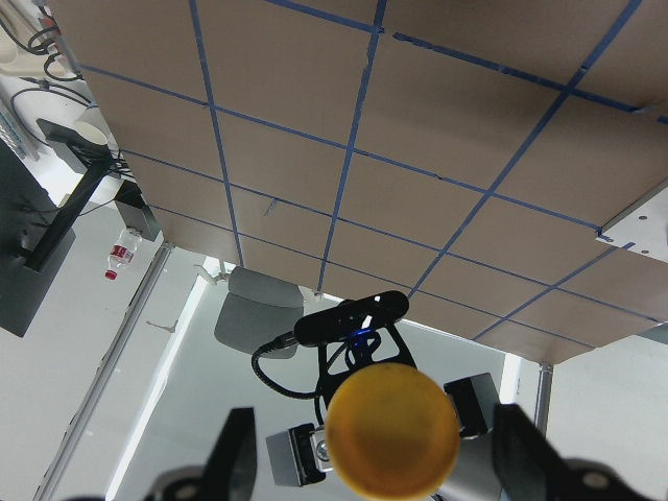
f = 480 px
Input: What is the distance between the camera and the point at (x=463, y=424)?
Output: 9.6 in.
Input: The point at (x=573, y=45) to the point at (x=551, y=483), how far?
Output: 21.0 in.
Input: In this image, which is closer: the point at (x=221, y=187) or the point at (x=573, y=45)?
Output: The point at (x=573, y=45).
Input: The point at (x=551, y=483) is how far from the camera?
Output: 4.4 in.
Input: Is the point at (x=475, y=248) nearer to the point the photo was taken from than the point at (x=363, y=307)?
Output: Nope.
